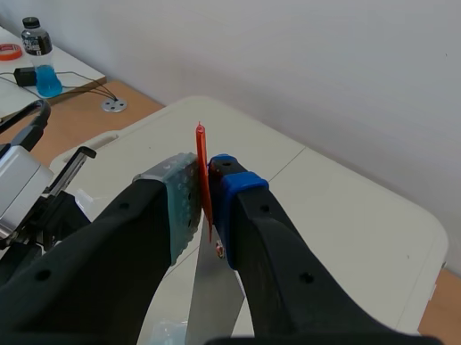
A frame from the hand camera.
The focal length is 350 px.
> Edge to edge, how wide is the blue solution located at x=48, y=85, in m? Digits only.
0.063
